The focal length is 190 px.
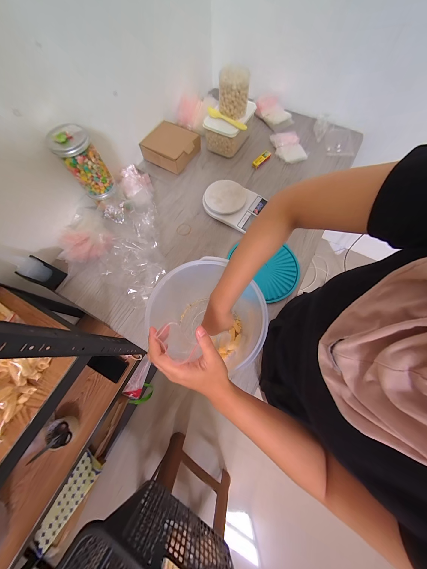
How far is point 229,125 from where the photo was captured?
644 mm

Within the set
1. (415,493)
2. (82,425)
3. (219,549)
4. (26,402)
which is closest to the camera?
(415,493)

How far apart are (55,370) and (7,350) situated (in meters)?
0.174

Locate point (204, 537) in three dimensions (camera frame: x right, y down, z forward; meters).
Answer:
(-0.026, 0.687, 0.513)

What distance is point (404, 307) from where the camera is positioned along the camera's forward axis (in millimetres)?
164

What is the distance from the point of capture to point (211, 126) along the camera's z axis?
65.2 cm

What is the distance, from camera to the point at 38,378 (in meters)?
0.384

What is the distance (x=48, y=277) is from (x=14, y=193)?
0.718 ft

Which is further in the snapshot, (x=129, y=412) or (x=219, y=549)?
(x=129, y=412)

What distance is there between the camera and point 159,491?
0.584 m

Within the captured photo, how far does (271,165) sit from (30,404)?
3.138ft

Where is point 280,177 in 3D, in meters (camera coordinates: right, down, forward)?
(0.246, -0.391, 0.695)

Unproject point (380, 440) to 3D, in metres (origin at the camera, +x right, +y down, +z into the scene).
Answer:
(0.142, 0.133, 0.161)

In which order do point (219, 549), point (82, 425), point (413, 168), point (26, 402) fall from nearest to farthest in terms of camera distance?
point (413, 168) < point (26, 402) < point (219, 549) < point (82, 425)

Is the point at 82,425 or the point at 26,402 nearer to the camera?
the point at 26,402

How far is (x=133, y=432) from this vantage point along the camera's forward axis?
108.7 centimetres

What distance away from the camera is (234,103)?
619mm

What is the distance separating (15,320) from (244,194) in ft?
2.225

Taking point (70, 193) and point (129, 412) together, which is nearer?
point (70, 193)

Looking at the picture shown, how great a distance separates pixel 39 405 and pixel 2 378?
0.281ft

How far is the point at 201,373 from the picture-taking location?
0.239 m

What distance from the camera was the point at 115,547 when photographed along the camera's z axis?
0.343 m

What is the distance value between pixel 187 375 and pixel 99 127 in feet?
3.394
